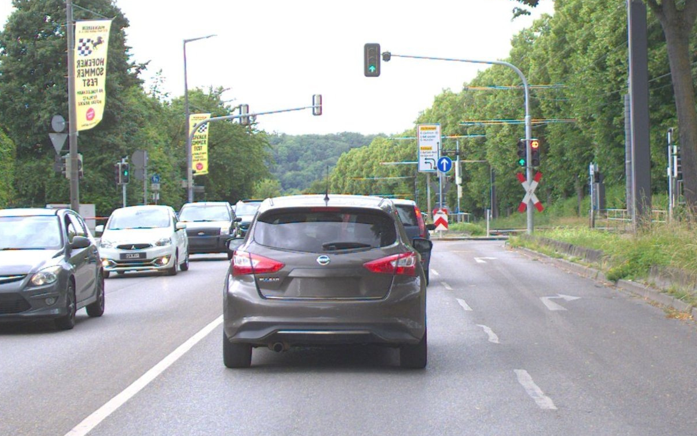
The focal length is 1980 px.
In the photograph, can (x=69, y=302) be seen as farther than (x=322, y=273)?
Yes

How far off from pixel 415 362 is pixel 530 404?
243cm

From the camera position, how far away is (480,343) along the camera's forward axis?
66.7 feet

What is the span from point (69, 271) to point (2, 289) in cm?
90

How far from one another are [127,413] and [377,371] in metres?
3.64

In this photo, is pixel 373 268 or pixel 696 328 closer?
pixel 373 268

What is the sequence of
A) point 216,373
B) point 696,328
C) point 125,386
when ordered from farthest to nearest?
point 696,328
point 216,373
point 125,386

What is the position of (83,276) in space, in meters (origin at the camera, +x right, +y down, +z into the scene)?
(-3.23, 0.71, 24.21)

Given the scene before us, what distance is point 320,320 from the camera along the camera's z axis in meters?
16.2

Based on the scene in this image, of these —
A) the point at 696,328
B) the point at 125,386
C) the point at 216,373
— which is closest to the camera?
the point at 125,386

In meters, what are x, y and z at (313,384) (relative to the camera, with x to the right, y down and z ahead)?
(-0.28, 1.32, 15.82)

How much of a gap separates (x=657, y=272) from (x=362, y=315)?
1830cm

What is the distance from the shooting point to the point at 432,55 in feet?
202

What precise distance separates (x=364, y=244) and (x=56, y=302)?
328 inches

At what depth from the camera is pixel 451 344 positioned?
20.1 meters

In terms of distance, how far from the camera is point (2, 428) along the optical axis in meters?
13.2

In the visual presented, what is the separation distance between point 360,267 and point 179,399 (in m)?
2.25

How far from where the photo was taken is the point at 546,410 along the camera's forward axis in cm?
1397

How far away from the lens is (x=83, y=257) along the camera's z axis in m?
24.6

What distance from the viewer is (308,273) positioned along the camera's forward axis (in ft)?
53.5

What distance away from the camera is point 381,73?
6124cm

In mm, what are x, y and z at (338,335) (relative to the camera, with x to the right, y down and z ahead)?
(-83, 957, 16192)
